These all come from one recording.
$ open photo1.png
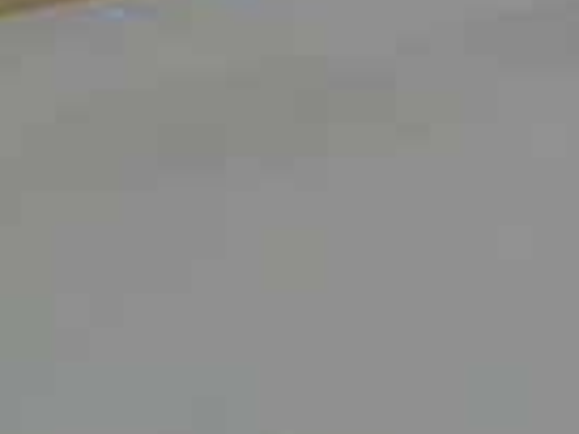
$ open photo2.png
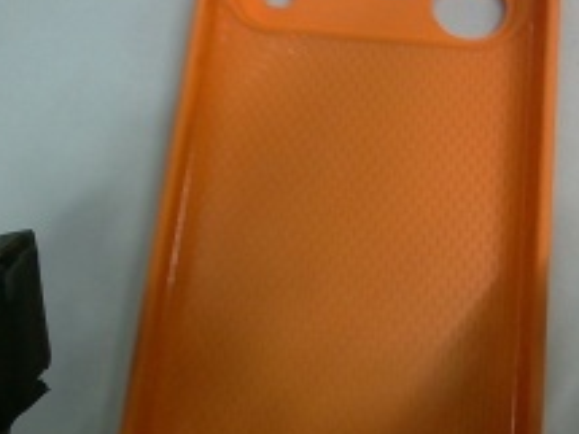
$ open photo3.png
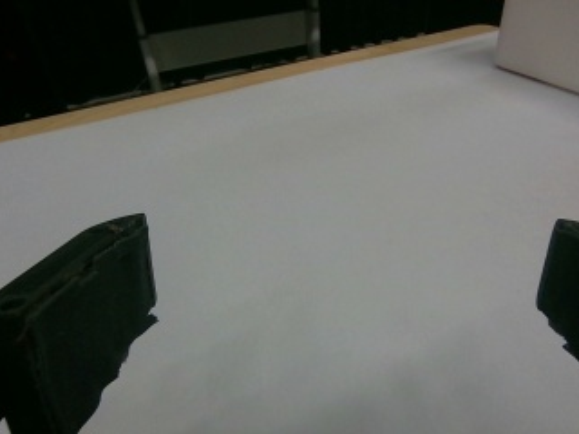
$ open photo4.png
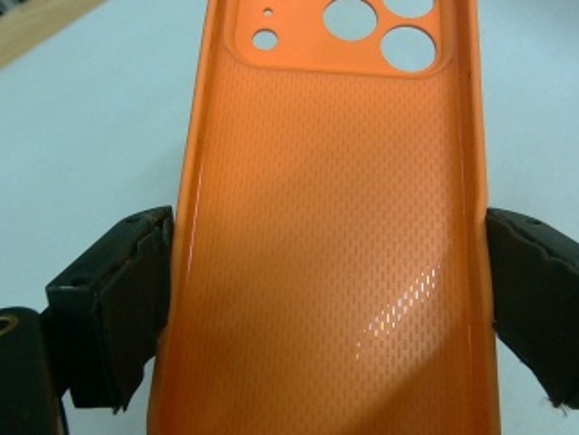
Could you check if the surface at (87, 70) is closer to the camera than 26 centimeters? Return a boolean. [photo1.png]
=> false
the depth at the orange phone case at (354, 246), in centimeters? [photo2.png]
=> about 12.1 centimeters
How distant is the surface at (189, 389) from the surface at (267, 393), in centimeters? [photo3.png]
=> about 3.4 centimeters
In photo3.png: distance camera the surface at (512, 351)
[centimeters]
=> about 17.3 centimeters
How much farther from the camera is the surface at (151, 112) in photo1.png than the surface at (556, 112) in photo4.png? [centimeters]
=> 13.9 centimeters
